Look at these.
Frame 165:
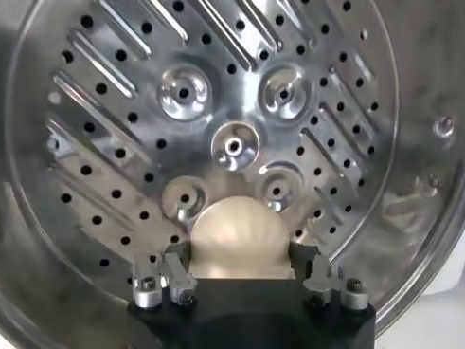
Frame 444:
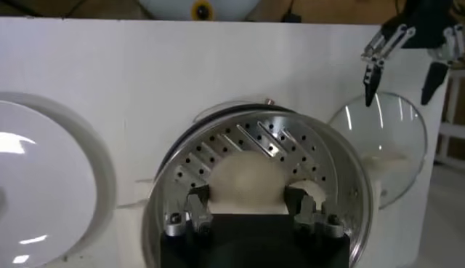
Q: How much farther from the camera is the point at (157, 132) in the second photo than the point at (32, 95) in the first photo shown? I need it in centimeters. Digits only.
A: 28.9
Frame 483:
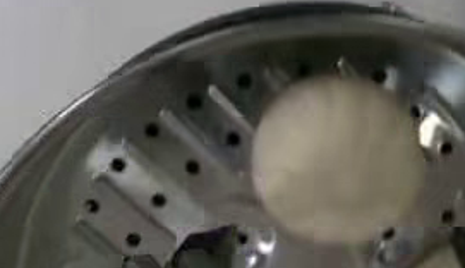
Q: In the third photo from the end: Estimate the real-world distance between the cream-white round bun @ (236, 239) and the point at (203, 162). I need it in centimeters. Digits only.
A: 5.9
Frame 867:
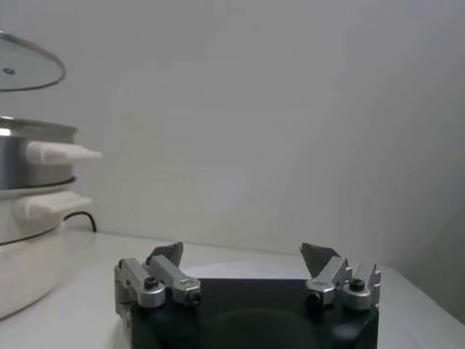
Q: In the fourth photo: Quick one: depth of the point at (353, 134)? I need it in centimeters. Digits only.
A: 65.7
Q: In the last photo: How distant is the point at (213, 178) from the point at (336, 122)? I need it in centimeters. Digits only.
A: 28.5
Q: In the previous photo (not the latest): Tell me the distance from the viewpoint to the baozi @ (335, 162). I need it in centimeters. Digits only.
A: 22.2
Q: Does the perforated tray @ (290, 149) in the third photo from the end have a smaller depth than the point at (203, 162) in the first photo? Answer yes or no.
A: No
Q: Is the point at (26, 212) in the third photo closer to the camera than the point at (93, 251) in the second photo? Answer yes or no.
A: Yes
